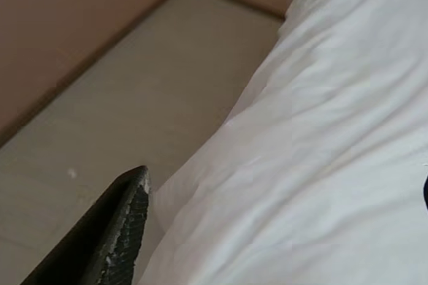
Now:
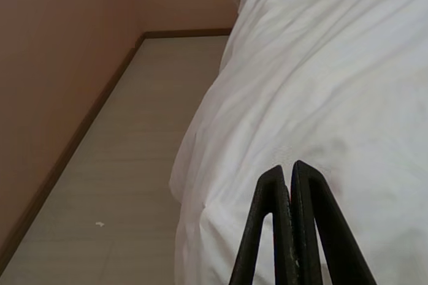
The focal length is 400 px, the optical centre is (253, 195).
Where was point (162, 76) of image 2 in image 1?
[188, 35]
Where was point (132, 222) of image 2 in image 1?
[104, 183]
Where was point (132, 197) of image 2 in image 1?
[113, 156]
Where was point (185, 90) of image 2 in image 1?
[205, 60]
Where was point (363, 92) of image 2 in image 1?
[371, 238]
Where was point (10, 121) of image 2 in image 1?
[16, 36]
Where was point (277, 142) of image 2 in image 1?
[271, 254]
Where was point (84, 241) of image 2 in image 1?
[50, 186]
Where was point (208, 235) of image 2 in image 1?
out of view
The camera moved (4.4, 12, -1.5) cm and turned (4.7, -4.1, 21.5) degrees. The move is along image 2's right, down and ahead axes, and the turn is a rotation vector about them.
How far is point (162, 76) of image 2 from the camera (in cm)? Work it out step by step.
In image 1: (188, 35)
Lens distortion: small
Corrected for the turn = (188, 35) rotated by (-4.7, 4.1, -21.5) degrees = (172, 101)
Parallax in y = 101 − 76 = 25 px
Pixels from centre = 101 − 195 = -94 px
Depth = (focal length × move down − pixels from centre × move ahead) / parallax = (400 × 12 − (-94) × (-1.5)) / 25 = (4800 − 141) / 25 = 4659 / 25 = 186.4 cm
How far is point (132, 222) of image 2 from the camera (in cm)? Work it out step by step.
In image 1: (104, 183)
Lens distortion: small
Corrected for the turn = (104, 183) rotated by (-4.7, 4.1, -21.5) degrees = (146, 264)
Parallax in y = 264 − 222 = 42 px
Pixels from centre = 264 − 195 = 69 px
Depth = (focal length × move down − pixels from centre × move ahead) / parallax = (400 × 12 − 69 × (-1.5)) / 42 = (4800 − (-103.5)) / 42 = 4903.5 / 42 = 116.8 cm
